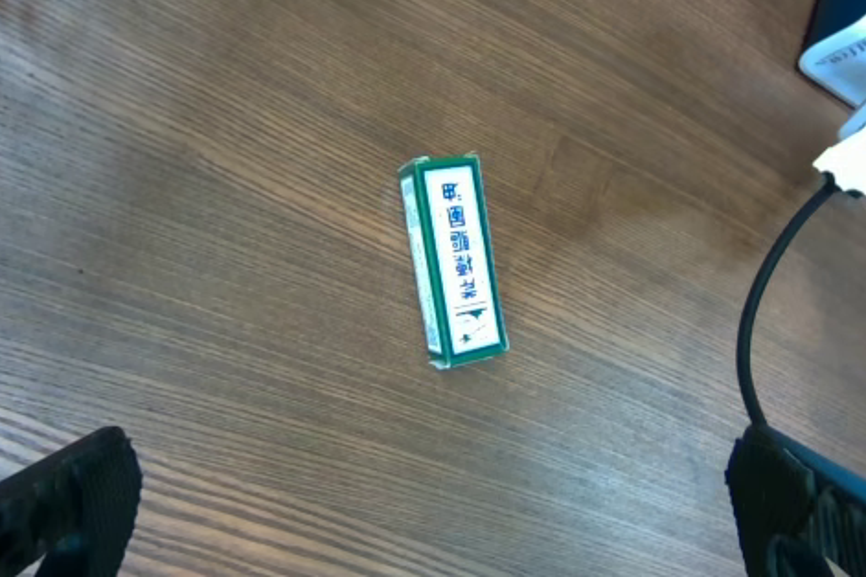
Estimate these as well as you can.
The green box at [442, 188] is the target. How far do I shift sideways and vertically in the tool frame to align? right 0.1 inches, down 0.9 inches
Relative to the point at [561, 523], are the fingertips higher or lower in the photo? higher
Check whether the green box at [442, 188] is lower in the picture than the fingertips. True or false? false
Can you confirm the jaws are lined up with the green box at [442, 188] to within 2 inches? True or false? true
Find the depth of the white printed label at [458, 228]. around 10.7 inches
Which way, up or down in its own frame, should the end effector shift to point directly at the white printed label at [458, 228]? down
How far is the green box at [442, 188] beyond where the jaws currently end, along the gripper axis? around 7.2 inches
